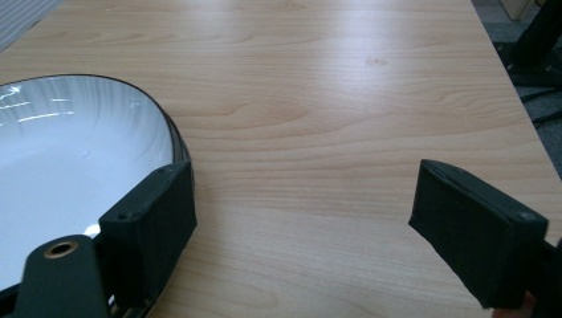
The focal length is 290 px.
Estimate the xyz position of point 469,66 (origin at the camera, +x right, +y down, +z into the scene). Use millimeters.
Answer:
(150, -73, 227)

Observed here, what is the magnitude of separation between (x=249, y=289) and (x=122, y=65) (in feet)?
0.77

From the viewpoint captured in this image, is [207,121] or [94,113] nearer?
[94,113]

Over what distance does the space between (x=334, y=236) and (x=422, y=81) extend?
14.5 centimetres

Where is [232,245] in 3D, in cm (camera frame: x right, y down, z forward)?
(-2.6, 4.7, 15.5)

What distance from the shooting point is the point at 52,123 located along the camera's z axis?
17.9 cm

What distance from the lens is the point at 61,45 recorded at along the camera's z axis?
0.30 meters

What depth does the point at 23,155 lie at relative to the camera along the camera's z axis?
6.86 inches

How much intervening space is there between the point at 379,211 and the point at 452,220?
0.09 metres

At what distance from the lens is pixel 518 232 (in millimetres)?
60

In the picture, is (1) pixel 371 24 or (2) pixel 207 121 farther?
(1) pixel 371 24

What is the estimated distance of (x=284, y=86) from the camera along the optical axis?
0.755 feet

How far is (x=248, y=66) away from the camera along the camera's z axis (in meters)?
0.25

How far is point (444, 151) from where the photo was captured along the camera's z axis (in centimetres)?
18.1

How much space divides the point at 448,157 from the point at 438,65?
0.306 ft

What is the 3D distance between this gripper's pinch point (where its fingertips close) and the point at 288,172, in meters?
0.07

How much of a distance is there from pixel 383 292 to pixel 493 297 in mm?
76

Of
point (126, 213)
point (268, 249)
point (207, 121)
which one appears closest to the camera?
point (126, 213)

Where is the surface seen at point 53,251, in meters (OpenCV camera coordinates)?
(-0.047, 0.019, 0.060)

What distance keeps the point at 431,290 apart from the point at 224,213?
11.2 centimetres

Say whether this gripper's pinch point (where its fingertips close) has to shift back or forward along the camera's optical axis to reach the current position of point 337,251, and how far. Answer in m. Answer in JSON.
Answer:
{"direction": "forward", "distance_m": 0.037}

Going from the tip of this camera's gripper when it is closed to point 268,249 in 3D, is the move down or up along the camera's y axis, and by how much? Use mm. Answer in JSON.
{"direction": "down", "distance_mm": 42}

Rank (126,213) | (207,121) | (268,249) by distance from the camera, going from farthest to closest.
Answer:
(207,121) > (268,249) > (126,213)

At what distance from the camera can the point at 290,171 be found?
7.15 inches

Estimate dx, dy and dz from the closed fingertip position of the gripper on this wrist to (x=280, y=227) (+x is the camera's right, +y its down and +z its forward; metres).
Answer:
(-0.009, 0.031, 0.047)

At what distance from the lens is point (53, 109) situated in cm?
17.9

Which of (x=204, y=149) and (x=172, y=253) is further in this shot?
(x=204, y=149)
